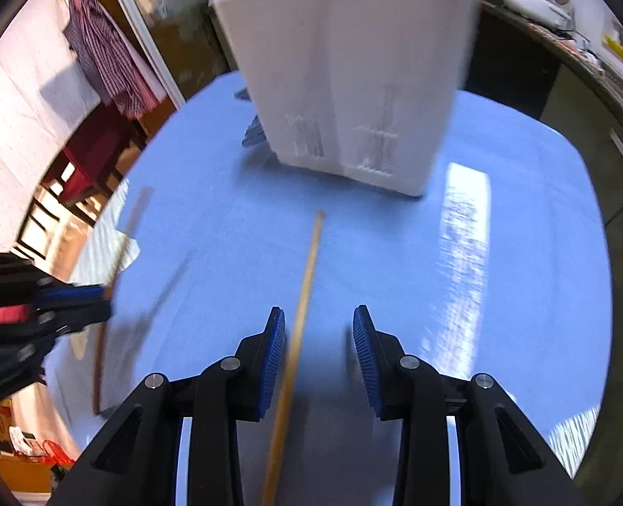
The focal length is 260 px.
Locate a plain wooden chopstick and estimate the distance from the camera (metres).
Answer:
(305, 295), 0.176 metres

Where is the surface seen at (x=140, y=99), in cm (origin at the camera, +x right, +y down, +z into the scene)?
(-76.8, -68.3, 79.6)

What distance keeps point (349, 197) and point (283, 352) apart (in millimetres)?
129

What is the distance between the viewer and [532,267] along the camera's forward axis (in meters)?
0.152

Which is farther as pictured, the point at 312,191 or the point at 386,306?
the point at 312,191

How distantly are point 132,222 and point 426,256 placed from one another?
300mm

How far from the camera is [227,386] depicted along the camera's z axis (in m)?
0.070

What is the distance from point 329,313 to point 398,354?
85 millimetres

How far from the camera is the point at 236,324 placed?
175 millimetres

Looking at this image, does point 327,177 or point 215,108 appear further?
point 215,108

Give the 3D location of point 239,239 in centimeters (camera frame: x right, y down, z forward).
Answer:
(-5.9, -1.1, 20.4)

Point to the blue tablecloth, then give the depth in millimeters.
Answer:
(525, 270), 152 millimeters

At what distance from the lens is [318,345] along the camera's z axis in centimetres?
16.0

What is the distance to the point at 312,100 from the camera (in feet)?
0.466

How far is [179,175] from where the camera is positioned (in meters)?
0.256

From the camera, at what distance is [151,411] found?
52 millimetres

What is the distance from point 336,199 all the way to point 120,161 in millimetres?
2078

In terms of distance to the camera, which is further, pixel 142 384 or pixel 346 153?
pixel 346 153

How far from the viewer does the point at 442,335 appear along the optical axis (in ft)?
0.487
